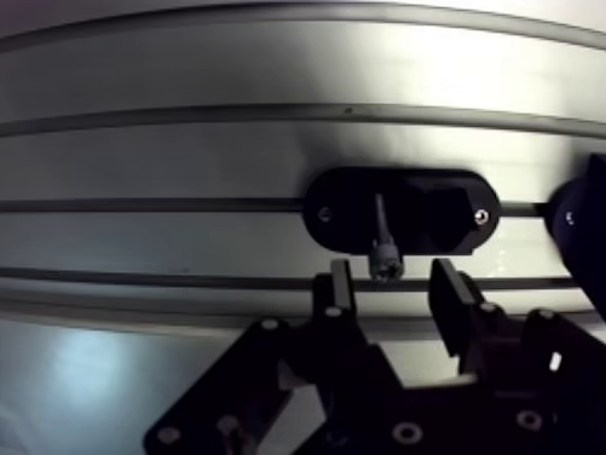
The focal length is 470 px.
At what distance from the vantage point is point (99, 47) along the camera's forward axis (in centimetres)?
20.7

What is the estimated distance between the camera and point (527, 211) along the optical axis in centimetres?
24.4

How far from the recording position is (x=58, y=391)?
309mm

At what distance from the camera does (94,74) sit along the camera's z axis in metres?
0.214

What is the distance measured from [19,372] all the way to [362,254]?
0.280 metres

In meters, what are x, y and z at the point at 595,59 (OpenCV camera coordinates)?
(0.153, -0.089, 0.197)

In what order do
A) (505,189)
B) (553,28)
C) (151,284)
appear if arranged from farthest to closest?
(151,284)
(505,189)
(553,28)

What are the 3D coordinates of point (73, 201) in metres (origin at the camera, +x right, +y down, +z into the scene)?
(-0.136, -0.016, 0.251)

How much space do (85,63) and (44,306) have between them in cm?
16.9

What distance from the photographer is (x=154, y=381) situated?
29.5cm

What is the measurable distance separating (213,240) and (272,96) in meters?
0.087

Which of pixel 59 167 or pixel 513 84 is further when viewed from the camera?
pixel 59 167

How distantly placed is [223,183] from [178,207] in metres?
0.032

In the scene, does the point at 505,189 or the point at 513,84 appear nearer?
the point at 513,84

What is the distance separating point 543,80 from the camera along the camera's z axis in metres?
0.205

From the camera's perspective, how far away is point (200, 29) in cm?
20.3

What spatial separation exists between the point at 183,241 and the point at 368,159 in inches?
4.39

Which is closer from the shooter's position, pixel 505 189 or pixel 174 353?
pixel 505 189

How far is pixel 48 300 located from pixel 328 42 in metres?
0.243

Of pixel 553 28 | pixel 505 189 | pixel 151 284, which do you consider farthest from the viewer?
pixel 151 284

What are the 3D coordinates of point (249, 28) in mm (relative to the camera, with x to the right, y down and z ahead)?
(-25, -93, 203)

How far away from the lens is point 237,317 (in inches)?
10.92

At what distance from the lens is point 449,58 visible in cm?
20.5
